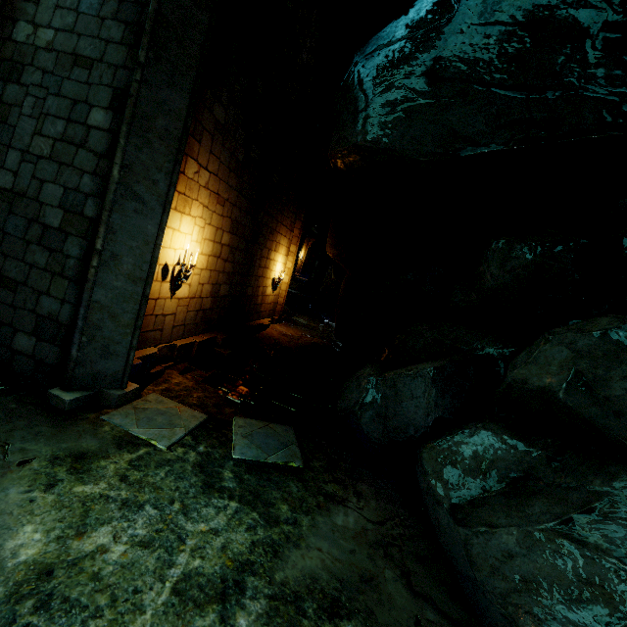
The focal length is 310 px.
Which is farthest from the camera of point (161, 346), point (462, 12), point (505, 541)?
point (161, 346)

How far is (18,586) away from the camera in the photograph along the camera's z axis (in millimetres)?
2318

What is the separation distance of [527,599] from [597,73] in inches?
246

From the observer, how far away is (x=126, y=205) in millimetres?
4449

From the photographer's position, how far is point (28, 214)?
4.92 m

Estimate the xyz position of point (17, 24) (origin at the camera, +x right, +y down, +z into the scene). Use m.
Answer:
(-4.82, -4.69, 5.09)

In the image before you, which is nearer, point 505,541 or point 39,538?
point 39,538

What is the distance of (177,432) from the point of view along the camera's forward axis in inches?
182

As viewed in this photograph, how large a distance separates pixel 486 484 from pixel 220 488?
134 inches

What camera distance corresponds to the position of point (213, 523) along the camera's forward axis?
11.1ft

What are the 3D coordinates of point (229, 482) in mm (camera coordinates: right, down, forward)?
(-1094, 2207, 4094)

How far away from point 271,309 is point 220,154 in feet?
23.8

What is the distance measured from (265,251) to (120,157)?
6507 millimetres

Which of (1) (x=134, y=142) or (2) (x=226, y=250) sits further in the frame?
(2) (x=226, y=250)

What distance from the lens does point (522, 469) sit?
386 centimetres

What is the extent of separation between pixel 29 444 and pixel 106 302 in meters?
1.94

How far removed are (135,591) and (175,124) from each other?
5426 mm

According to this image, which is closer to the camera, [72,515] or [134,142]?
[72,515]

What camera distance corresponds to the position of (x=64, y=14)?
16.3 feet

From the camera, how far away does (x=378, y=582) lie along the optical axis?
11.6 ft

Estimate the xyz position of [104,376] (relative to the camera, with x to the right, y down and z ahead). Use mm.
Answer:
(-3159, 954, 4734)

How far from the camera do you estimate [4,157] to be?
5.03m

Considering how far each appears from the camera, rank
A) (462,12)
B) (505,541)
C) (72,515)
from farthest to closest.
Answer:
(462,12) → (505,541) → (72,515)
